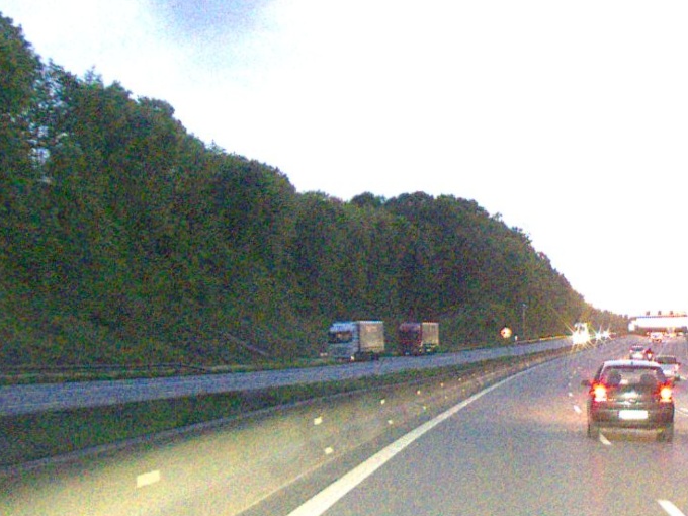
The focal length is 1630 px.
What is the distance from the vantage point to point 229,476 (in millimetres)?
15827

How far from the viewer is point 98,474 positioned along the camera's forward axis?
11.1 meters

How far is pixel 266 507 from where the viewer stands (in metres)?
16.3

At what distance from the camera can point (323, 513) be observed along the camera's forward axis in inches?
622

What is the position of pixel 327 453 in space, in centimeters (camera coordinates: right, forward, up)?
(-23, 2268, -257)

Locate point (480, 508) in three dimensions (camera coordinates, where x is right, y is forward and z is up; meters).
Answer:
(1.39, 16.60, -2.44)

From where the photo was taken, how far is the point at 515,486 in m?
19.2

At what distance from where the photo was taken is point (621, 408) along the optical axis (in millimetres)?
28797

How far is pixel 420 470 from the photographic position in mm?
21699

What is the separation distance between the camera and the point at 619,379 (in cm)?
2992

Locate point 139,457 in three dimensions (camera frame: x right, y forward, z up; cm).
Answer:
(-149, 1222, -140)

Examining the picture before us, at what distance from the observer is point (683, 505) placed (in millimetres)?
17001
